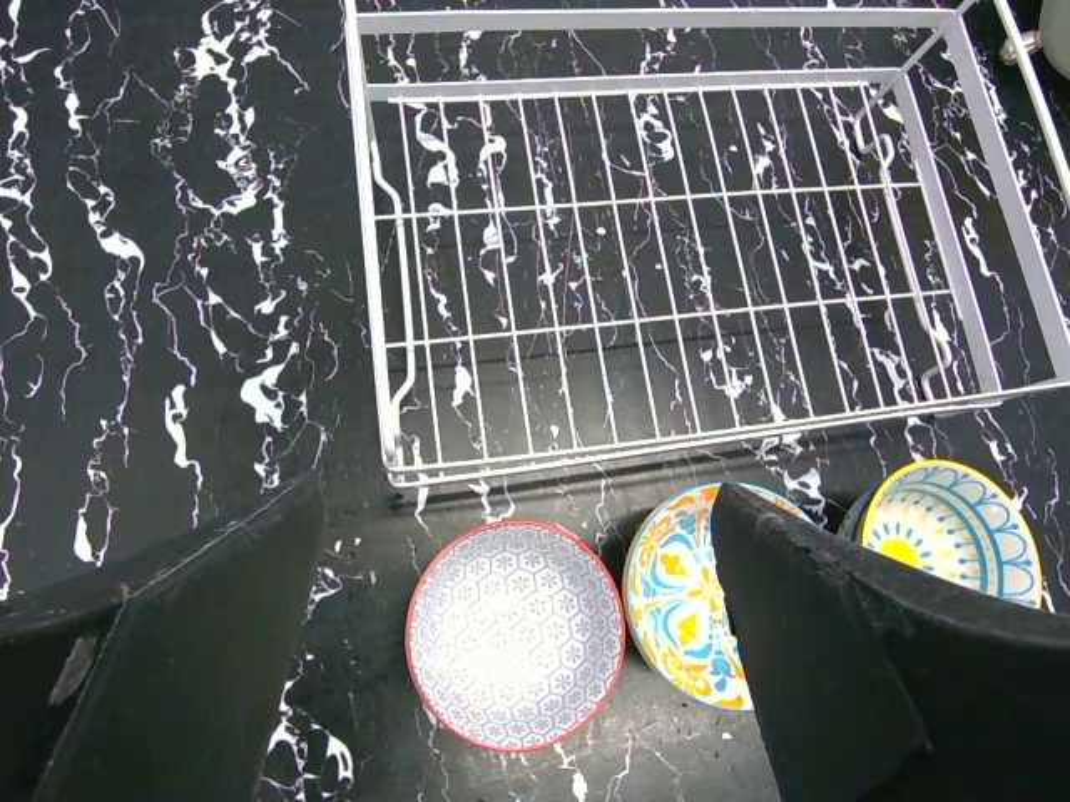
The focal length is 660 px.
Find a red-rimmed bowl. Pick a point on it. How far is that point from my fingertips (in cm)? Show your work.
Where the fingertips would meet: at (514, 489), depth ≈ 14.9 cm
Red-rimmed bowl: at (514, 634), depth ≈ 37.1 cm
Ahead = object depth - fingertip depth = 37.1 - 14.9 = 22.2 cm
Right of the fingertips ≈ -0.3 cm
Down from the fingertips ≈ 11.1 cm
Total distance = √(ahead² + right² + down²) = √(22.2² + (-0.3)² + 11.1²) = 24.8 cm
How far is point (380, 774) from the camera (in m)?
0.370
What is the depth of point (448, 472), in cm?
41.6
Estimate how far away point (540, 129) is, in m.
0.489
